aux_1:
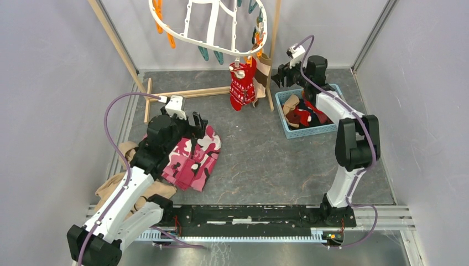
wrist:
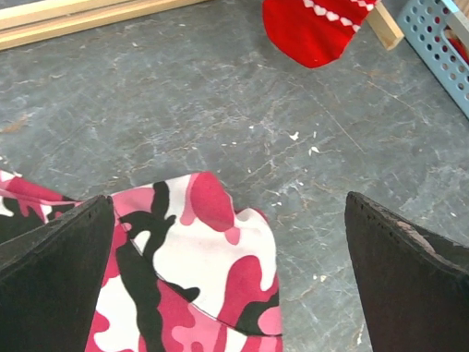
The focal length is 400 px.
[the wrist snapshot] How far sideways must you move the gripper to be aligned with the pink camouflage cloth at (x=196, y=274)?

left by 27 millimetres

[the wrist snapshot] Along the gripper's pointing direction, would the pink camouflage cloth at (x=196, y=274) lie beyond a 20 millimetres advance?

yes

